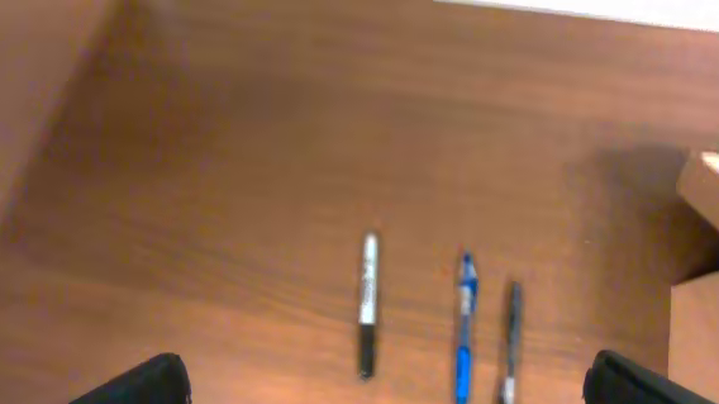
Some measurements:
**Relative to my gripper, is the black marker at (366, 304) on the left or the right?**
For the black marker at (366, 304), it's left.

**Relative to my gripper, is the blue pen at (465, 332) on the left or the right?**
For the blue pen at (465, 332), it's right.

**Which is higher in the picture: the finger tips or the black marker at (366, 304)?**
In the picture, the black marker at (366, 304) appears higher than the finger tips.

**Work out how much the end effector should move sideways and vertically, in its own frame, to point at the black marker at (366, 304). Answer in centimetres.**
The gripper should go 2.6 centimetres left and 16.2 centimetres down.

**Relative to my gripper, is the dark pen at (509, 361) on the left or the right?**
For the dark pen at (509, 361), it's right.

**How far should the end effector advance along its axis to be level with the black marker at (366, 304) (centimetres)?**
I'd say 24.5 centimetres.

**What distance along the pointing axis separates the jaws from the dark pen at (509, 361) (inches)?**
About 8.1 inches along the axis.

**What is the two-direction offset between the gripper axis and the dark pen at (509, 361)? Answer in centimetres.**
The sideways and vertical offset from the gripper's axis to the dark pen at (509, 361) is 10.3 centimetres right and 19.6 centimetres down.

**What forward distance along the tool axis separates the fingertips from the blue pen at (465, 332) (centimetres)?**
Around 22.6 centimetres to go.

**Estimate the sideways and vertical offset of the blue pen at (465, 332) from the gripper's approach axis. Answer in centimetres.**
The in-plane displacement from the gripper axis to the blue pen at (465, 332) amounts to 6.5 centimetres right and 17.8 centimetres down.

